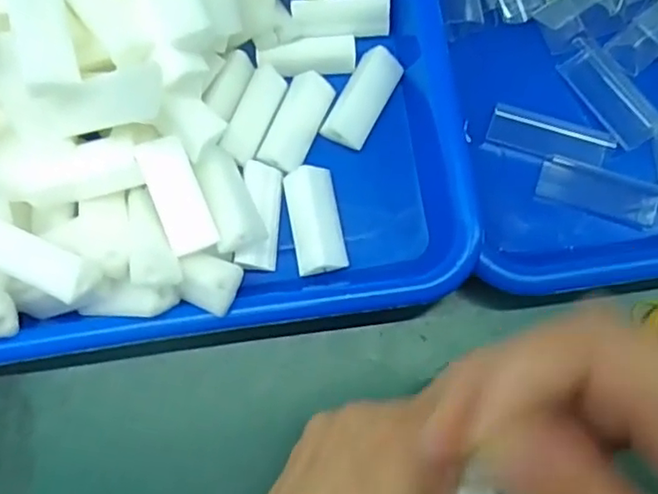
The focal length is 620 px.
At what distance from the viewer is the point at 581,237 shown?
0.28 metres

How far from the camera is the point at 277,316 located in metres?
0.25

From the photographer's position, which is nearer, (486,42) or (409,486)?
(409,486)

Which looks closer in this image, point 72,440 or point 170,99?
point 170,99

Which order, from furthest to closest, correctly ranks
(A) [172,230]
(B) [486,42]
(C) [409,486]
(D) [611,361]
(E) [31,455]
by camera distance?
1. (B) [486,42]
2. (E) [31,455]
3. (A) [172,230]
4. (C) [409,486]
5. (D) [611,361]

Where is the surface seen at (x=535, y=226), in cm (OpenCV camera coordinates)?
(9.3, -0.9, 28.2)

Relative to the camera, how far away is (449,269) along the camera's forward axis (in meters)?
0.25

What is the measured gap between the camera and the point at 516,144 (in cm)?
29.0

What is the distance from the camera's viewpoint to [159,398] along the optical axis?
0.27 metres

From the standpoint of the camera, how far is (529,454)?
0.14m

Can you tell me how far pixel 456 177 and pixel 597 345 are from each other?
131 millimetres

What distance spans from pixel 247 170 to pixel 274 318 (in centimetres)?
6.7

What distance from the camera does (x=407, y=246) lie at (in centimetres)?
27.8

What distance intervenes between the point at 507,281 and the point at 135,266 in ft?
0.48

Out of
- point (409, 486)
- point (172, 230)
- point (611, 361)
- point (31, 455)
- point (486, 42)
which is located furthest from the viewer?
point (486, 42)

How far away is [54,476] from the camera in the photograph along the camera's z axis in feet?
0.87

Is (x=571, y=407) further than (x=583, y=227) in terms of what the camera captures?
No

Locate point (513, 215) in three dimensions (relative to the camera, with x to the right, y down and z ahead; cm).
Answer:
(8.4, -1.4, 28.2)

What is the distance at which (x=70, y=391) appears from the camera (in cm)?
27.0

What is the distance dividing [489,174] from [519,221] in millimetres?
25

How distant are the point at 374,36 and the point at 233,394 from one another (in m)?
0.18

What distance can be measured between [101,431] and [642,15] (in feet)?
1.00

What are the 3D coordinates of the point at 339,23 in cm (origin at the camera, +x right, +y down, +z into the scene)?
(0.5, -10.5, 29.3)
